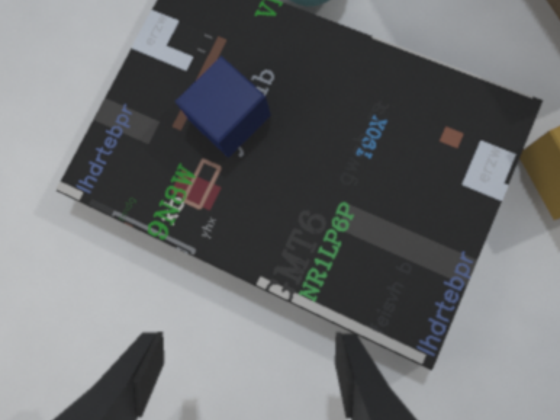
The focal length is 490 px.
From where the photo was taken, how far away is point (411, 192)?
23.9cm

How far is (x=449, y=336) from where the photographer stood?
0.247 m

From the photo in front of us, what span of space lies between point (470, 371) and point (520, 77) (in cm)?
15.8

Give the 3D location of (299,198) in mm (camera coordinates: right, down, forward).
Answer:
(10, -6, 243)

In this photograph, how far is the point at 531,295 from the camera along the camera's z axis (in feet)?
0.809

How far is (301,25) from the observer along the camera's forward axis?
260mm

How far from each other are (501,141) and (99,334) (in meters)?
0.230

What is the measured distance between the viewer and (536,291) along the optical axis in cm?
24.7

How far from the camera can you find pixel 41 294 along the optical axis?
0.269m

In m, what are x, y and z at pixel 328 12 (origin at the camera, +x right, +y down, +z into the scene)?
(0.028, -0.114, 0.284)

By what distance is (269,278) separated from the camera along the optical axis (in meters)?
0.238

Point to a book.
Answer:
(322,175)

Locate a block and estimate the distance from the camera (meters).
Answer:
[224,106], 0.227 meters

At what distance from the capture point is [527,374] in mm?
240
